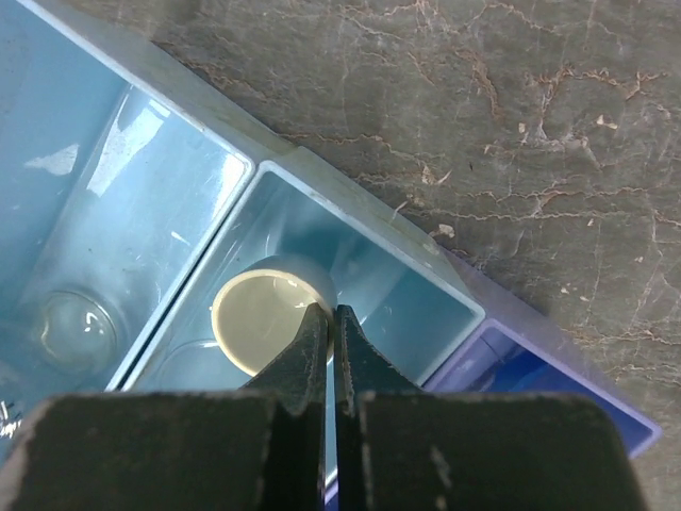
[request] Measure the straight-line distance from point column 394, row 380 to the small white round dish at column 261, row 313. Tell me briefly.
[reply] approx 8.8 cm
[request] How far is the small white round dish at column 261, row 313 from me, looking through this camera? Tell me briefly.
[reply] About 16.0 cm.
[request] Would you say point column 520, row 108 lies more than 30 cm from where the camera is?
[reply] No.
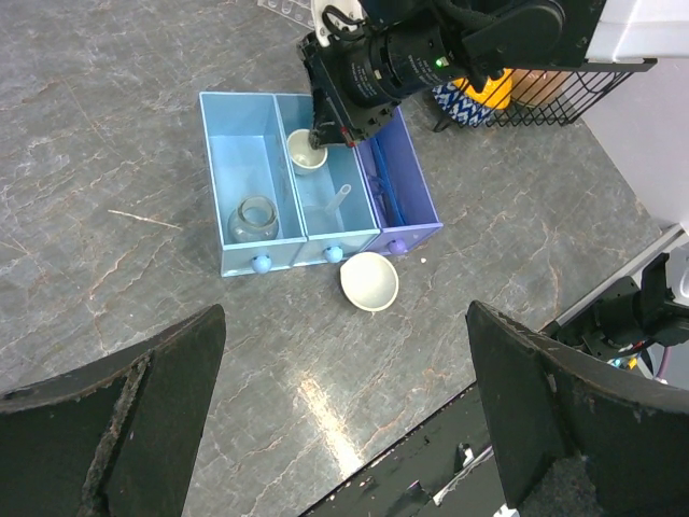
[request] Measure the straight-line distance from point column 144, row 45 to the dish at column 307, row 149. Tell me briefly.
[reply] approx 22.8 cm
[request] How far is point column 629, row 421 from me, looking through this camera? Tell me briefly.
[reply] About 6.3 cm.
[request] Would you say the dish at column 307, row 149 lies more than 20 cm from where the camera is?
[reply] Yes.
